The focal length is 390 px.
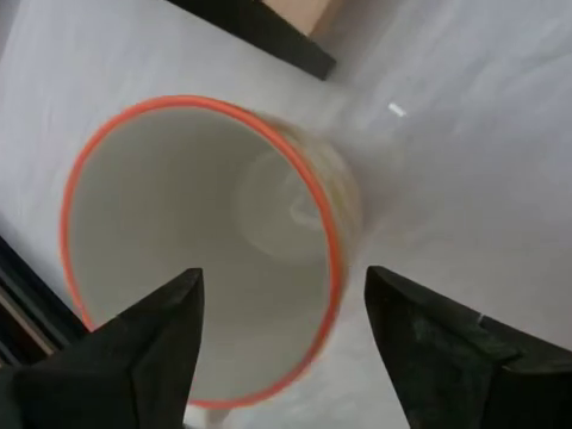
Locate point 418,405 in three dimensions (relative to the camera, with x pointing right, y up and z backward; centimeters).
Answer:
(2.8, -4.1, -8.3)

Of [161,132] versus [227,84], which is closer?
[161,132]

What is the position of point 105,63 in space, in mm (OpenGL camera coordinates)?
(-106, 89, -219)

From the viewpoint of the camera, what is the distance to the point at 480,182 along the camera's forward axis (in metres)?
0.172

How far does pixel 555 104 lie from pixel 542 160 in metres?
0.022

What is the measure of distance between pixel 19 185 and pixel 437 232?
270mm

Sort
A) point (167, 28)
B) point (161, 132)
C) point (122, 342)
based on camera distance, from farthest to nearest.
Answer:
point (167, 28), point (161, 132), point (122, 342)

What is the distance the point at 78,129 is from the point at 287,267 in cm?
15.8

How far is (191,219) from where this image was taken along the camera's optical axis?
16.7cm

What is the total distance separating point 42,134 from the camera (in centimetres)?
24.3

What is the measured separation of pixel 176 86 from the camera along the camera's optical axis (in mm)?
207

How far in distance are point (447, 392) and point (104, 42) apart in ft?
0.781

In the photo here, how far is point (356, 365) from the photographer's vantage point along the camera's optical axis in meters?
0.204

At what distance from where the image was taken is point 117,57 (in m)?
0.215

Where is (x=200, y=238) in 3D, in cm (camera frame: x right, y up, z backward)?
(-3.9, -1.1, -17.4)

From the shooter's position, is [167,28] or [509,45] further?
[167,28]

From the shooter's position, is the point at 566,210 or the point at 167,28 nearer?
the point at 566,210

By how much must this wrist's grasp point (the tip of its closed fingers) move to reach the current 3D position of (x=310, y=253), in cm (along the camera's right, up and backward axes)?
(1.0, 0.0, -9.0)

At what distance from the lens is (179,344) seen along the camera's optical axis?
0.073m

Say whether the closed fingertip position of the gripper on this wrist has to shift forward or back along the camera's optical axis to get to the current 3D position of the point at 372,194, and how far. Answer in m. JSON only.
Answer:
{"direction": "forward", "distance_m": 0.076}

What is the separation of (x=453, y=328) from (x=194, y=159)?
0.115 meters

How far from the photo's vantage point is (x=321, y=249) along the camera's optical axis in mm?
198

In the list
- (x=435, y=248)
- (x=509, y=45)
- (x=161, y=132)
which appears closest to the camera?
(x=161, y=132)

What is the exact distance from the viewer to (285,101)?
0.191 meters

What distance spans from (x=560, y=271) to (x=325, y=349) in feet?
0.369

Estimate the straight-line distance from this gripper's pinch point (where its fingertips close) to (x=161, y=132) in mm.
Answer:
63

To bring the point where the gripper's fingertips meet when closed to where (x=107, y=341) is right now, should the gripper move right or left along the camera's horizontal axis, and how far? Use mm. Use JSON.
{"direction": "left", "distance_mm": 31}
